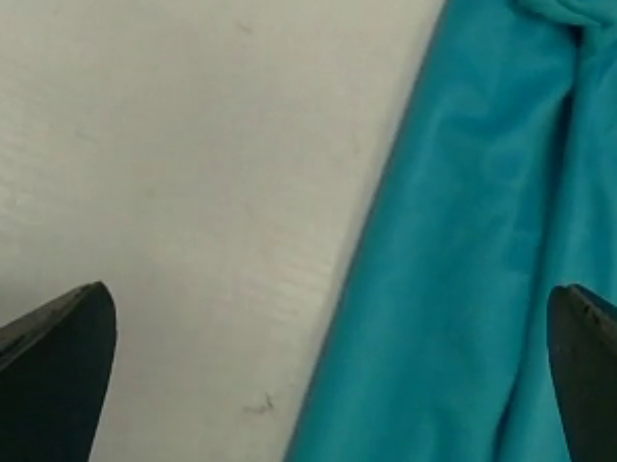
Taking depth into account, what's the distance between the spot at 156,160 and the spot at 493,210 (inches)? 5.3 in.
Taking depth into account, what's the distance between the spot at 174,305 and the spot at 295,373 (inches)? 2.0 in.
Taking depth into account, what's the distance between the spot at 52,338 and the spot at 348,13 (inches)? 7.7 in.
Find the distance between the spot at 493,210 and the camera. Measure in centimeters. 31.4 cm.
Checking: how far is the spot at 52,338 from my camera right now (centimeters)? 12.2 cm.
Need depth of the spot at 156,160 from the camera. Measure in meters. 0.250 m.
